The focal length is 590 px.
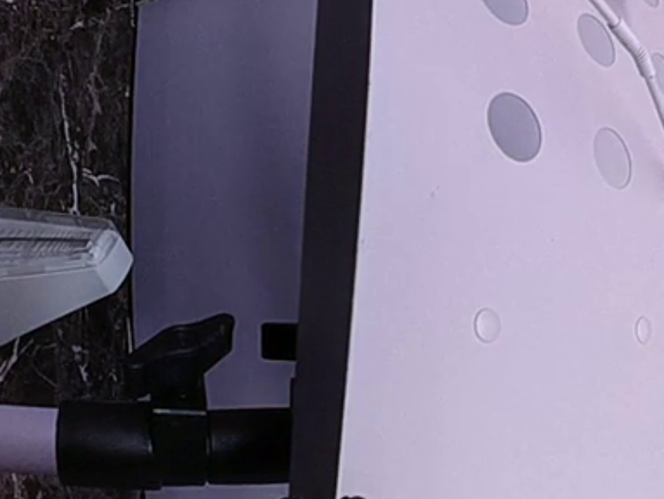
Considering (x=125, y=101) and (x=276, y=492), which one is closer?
(x=276, y=492)

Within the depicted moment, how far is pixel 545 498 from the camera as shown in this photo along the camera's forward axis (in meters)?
0.13

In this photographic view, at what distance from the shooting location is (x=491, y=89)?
13.4cm

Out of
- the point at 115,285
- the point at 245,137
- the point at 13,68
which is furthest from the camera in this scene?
the point at 245,137

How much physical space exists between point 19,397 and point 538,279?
52.4cm

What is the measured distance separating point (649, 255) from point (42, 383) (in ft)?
1.82

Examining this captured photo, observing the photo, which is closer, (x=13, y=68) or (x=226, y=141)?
(x=13, y=68)

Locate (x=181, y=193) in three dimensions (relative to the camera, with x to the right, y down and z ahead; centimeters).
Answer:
(-19.2, -7.1, 73.9)

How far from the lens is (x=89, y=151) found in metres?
0.66

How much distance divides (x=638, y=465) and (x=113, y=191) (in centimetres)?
66.5

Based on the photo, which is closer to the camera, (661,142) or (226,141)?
(661,142)

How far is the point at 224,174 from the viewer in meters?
0.73

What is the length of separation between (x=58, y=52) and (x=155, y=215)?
0.24 meters

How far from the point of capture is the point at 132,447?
150mm

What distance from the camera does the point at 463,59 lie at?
5.12 inches

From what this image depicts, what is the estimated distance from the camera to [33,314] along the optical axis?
15.29 inches

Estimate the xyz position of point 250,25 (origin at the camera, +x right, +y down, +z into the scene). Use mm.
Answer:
(-109, -300, 751)

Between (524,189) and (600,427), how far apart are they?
2.68 inches

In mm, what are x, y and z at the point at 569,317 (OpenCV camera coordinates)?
(60, 18, 142)

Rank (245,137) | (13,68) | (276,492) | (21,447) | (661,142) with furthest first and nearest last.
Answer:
(245,137), (276,492), (13,68), (661,142), (21,447)

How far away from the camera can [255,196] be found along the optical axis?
70.9 cm

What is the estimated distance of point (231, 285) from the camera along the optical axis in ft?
2.30

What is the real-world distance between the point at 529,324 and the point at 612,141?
2.64 inches
